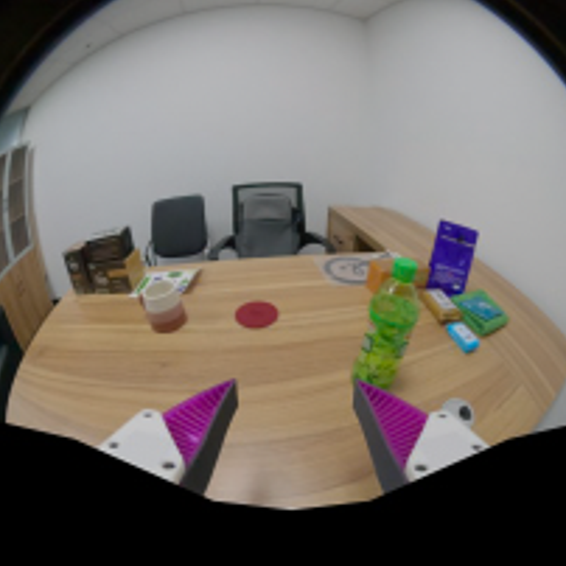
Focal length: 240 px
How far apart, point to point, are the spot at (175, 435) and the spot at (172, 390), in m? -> The vector from the spot at (175, 435) to the spot at (172, 390) has a length of 0.296m.
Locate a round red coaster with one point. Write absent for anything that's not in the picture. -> (256, 315)
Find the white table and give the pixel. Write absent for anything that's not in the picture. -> absent
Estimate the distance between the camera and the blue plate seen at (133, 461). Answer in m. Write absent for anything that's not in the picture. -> absent
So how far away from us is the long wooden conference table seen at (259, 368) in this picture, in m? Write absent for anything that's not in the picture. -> The long wooden conference table seen at (259, 368) appears at a camera distance of 0.377m.
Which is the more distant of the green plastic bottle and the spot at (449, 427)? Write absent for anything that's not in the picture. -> Seen from the camera, of the green plastic bottle and the spot at (449, 427) the further one is the green plastic bottle.
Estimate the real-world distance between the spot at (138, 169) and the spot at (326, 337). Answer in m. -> The spot at (138, 169) and the spot at (326, 337) are 1.746m apart.
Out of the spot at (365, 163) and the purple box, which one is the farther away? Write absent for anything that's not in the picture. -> From the camera's viewpoint, the farther of the spot at (365, 163) and the purple box is the spot at (365, 163).
